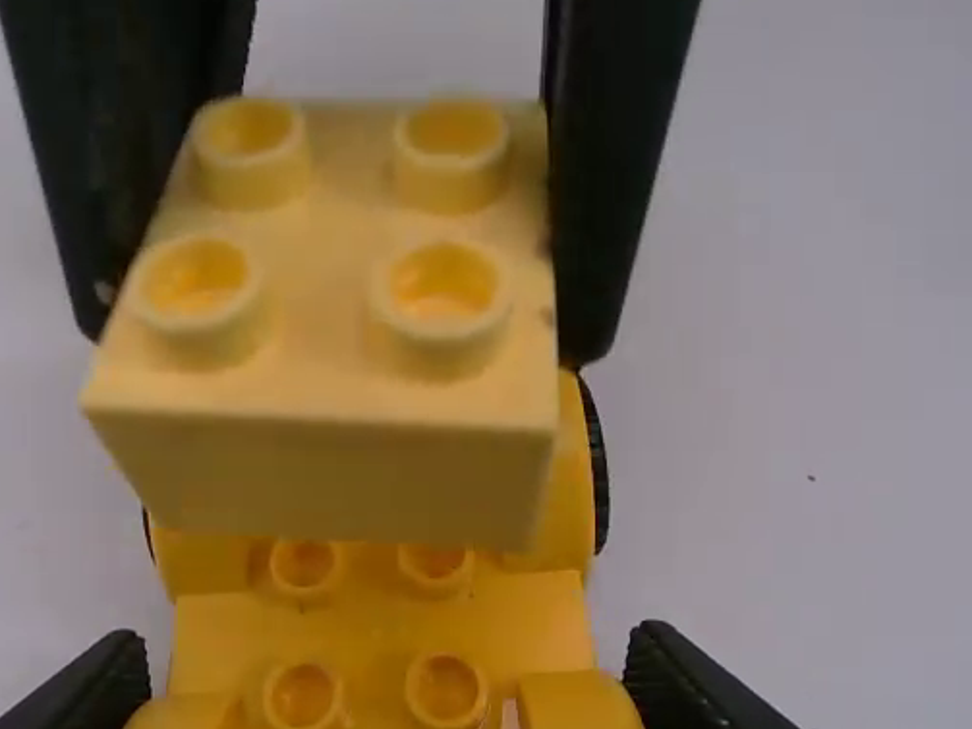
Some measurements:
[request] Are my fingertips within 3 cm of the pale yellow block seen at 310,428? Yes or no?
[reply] No.
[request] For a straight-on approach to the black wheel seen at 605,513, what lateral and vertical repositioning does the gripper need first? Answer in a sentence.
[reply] You'd go 2.8 cm right and 1.6 cm up.
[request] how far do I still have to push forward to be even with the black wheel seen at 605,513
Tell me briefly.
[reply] Still 1.1 cm.
